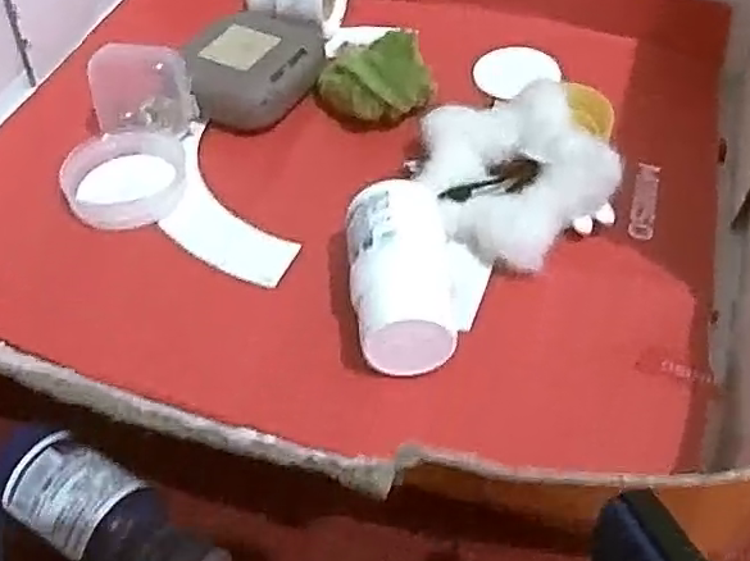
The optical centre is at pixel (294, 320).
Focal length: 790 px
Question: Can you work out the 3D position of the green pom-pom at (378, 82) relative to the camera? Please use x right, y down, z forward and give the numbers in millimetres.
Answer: (28, -63, 249)

